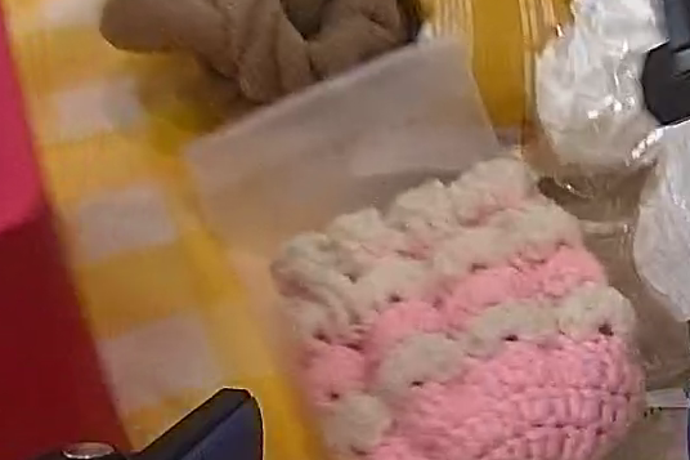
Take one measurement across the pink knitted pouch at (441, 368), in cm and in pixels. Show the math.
True size: about 7.6 cm
Edges: (315, 417), (625, 297)
Size in pixels = sqrt((625 - 315)^2 + (417 - 297)^2) = 332 px
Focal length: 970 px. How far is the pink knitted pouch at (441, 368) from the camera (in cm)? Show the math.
Distance from the camera = focal length * true size / size in pixels = 970 * 7.6 / 332 = 22.2 cm
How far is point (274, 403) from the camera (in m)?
0.24
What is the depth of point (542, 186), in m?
0.27
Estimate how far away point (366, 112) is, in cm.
27.0
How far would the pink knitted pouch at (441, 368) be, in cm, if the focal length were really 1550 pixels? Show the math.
Distance from the camera = focal length * true size / size in pixels = 1550 * 7.6 / 332 = 35.5 cm
